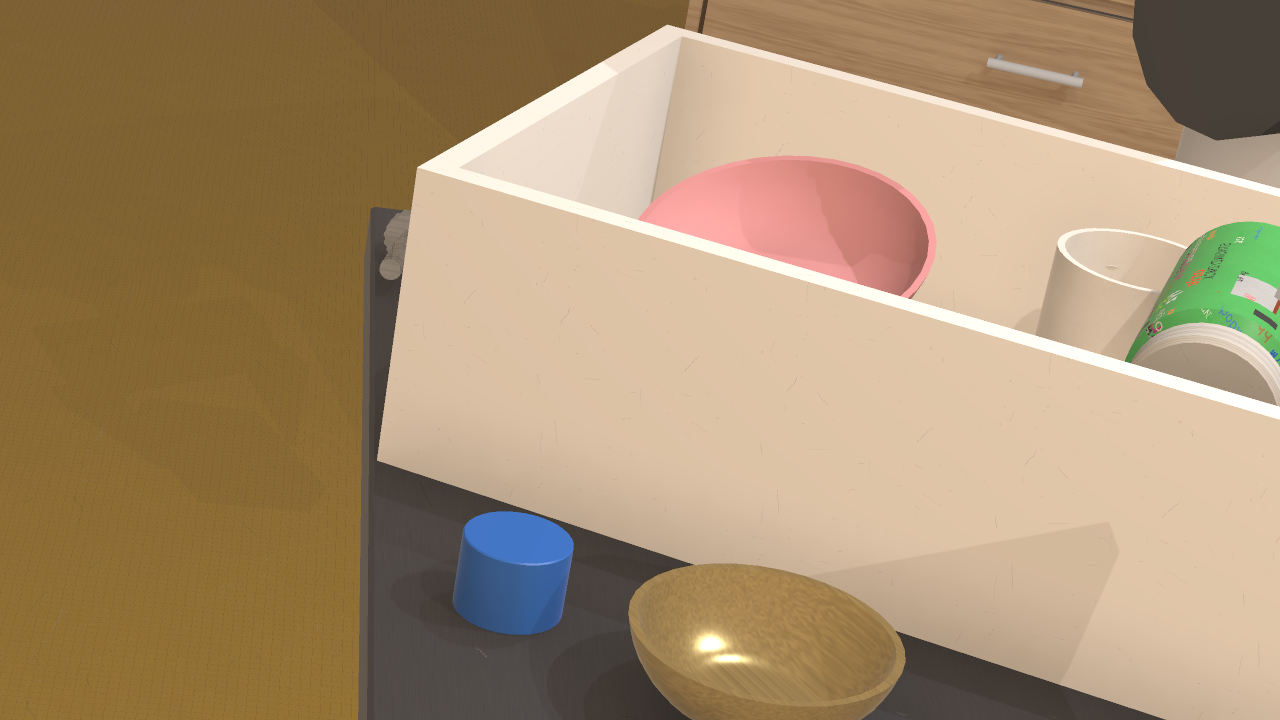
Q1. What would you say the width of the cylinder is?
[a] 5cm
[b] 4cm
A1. [b]

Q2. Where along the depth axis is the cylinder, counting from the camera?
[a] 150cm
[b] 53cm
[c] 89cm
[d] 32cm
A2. [c]

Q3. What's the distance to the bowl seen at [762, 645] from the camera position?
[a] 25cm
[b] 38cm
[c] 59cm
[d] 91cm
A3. [d]

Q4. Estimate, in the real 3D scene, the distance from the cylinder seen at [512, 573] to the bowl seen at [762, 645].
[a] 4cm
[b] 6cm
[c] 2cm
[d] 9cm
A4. [d]

